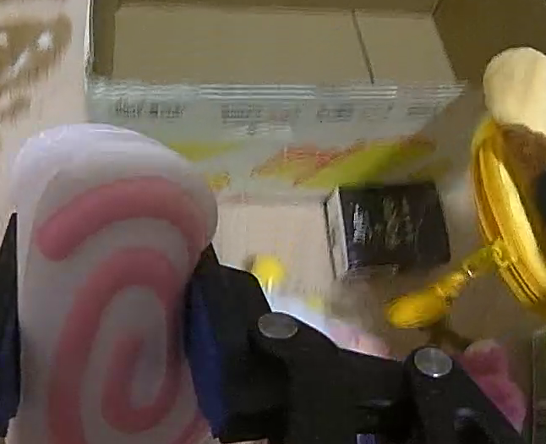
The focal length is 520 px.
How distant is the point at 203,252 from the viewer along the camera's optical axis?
9.9 centimetres

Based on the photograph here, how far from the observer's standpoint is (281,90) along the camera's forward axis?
0.185 m

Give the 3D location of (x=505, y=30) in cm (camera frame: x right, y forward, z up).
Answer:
(15.4, 29.1, 10.5)

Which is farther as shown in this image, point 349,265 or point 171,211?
point 349,265

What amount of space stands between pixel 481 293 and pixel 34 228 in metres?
0.282

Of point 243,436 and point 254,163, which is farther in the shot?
point 254,163

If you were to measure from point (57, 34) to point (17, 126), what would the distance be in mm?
83

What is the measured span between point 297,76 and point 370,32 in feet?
0.242

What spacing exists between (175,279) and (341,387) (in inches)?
1.40

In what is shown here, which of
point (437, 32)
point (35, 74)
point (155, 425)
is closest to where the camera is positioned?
point (155, 425)

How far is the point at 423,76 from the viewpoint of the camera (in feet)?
1.142

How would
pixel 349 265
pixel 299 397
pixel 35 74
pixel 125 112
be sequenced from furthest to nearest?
pixel 35 74
pixel 349 265
pixel 125 112
pixel 299 397

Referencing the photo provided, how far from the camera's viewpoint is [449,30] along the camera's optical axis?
35.3 cm

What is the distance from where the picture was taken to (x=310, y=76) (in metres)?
0.328

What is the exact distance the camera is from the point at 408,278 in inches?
11.59

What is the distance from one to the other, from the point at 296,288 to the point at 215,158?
0.295ft

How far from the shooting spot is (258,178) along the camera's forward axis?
0.831ft

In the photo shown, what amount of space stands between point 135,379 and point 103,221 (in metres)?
0.033

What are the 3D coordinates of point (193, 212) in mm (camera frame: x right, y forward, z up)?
(-14, 91, 2)

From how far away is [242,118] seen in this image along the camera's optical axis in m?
0.197

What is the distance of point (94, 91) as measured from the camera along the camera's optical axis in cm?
17.1

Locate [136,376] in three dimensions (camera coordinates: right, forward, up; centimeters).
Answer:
(-2.3, 9.3, -3.0)

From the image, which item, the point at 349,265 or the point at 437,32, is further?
the point at 437,32
